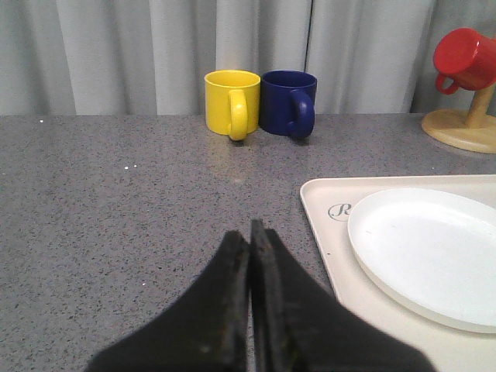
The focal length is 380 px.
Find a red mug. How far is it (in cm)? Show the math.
Pixel: (466, 53)
Endpoints: (464, 28), (464, 87)
Size in pixels = 87 - 28 = 59 px
Real size ≈ 8.1 cm
Distance from the camera = focal length * real size / size in pixels = 380 * 8.1 / 59 = 52.2 cm
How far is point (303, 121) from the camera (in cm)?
54.6
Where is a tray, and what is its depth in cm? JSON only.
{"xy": [455, 350], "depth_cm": 28.6}
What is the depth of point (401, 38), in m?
0.63
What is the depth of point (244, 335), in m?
0.09
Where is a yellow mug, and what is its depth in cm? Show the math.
Pixel: (231, 89)
Endpoints: (205, 105), (258, 105)
Size in pixels = 258 - 205 = 53 px
Real size ≈ 8.3 cm
Distance from the camera = focal length * real size / size in pixels = 380 * 8.3 / 53 = 59.5 cm
